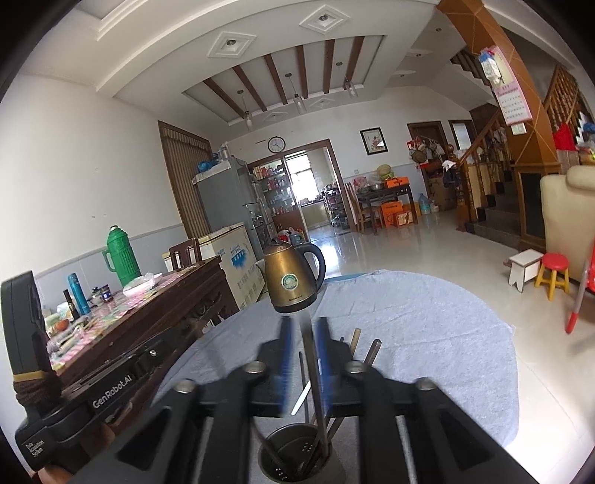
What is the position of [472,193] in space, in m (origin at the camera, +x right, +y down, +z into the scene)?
(2.333, -0.946, 2.381)

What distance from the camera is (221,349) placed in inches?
24.40

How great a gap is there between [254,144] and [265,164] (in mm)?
527

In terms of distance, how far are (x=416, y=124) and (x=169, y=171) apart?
16.247 ft

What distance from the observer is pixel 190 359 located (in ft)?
1.972

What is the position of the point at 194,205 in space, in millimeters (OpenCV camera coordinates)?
(-1471, -782, 2839)

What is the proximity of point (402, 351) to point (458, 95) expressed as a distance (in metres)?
6.110

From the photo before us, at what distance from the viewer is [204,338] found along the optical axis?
719 mm

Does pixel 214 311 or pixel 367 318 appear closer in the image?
pixel 367 318

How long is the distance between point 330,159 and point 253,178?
166.9 centimetres

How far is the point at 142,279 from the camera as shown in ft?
2.429

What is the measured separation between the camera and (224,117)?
3294 mm

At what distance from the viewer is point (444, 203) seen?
4.081m

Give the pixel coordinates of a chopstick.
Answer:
(314,380)

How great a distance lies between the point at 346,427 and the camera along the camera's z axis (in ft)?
0.921

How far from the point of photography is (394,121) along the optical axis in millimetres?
4033

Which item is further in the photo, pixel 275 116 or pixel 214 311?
pixel 275 116

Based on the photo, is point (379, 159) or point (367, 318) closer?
point (367, 318)
